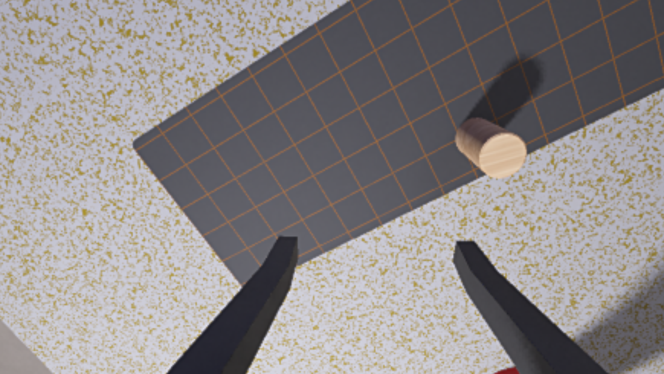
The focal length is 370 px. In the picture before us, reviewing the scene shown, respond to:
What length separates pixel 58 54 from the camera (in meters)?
0.371

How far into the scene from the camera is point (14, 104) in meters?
0.390

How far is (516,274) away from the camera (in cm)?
40.6

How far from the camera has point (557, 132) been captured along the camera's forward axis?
1.162 feet

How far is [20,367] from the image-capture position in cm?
179.7

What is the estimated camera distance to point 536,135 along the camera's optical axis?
1.171ft

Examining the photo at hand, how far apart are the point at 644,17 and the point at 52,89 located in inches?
21.62

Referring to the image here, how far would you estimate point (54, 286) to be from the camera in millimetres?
458

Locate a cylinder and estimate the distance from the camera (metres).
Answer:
(492, 147), 0.283 metres

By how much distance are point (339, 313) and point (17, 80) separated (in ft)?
1.346

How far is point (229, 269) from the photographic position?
43.1 centimetres

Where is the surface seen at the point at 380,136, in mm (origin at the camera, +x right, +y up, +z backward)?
(51, 48, -370)

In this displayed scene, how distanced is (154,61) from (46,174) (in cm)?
18.0

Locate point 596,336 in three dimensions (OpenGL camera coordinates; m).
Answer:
(0.331, -0.187, -0.425)
